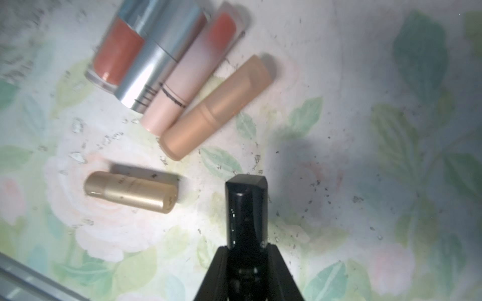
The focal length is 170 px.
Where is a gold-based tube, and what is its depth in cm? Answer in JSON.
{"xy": [153, 196], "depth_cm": 12.3}
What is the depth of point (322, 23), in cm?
11.4
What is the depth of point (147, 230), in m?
0.147
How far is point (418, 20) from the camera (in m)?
0.108
